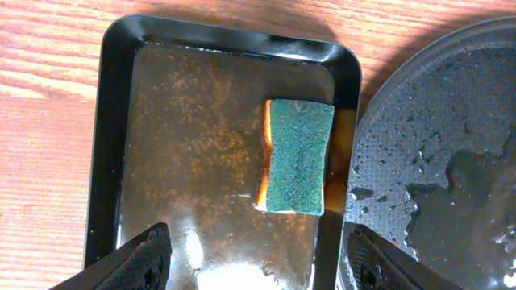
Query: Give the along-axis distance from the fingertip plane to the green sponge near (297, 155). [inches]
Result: Approximately 4.3 in.
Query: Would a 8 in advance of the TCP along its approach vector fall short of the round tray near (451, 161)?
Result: no
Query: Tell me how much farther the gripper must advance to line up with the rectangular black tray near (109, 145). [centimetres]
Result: Approx. 10.4 cm.
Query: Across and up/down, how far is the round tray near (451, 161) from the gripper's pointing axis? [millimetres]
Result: The alignment correction needed for the round tray near (451, 161) in the tool frame is 181 mm right and 49 mm down.
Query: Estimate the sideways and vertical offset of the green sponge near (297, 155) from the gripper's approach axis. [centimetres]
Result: It's 3.0 cm right and 2.4 cm down in the gripper's frame.
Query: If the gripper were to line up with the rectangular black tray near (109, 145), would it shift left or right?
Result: My answer: left.
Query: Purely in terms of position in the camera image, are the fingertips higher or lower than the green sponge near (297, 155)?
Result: In the camera image, the fingertips appear lower than the green sponge near (297, 155).
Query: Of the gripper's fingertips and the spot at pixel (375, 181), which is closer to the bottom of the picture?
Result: The gripper's fingertips are nearer the bottom of the picture than the spot at pixel (375, 181).
